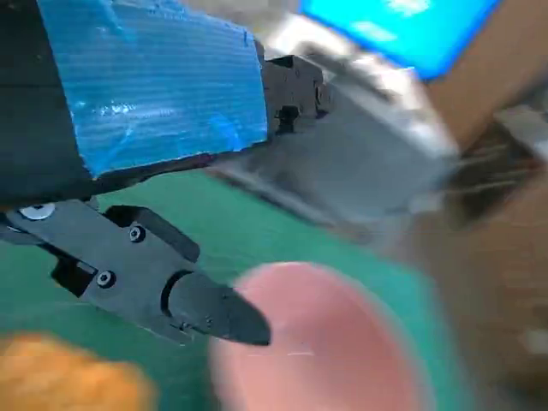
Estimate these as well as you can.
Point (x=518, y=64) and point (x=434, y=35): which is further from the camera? point (x=518, y=64)
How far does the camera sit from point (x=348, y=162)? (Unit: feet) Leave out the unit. 3.4
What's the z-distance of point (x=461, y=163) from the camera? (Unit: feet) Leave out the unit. 10.6
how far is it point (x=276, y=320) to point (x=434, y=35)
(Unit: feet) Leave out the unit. 4.1
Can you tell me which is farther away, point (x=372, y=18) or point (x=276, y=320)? point (x=372, y=18)
